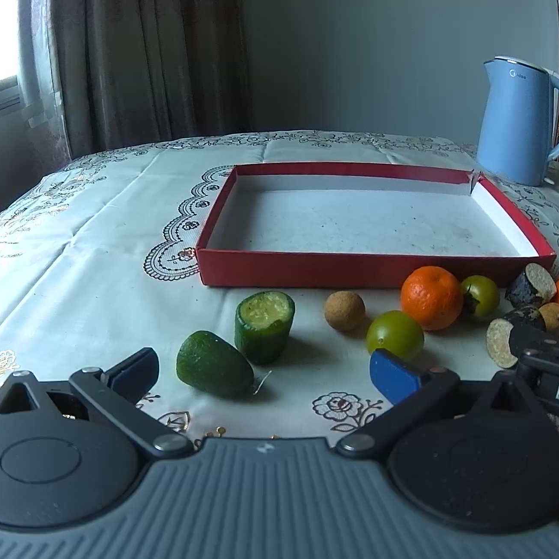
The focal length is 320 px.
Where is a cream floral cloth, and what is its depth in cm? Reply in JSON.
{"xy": [84, 274], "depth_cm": 27.0}
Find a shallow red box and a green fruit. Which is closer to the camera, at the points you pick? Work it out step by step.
Shallow red box: pixel (332, 225), depth ≈ 30.7 cm
Green fruit: pixel (210, 365), depth ≈ 15.8 cm
Comparison: 15.8 < 30.7
Closer to the camera: green fruit
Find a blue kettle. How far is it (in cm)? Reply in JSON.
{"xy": [516, 133], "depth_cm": 39.3}
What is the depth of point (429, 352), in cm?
18.1
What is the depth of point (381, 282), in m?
0.223
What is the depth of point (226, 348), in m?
0.166
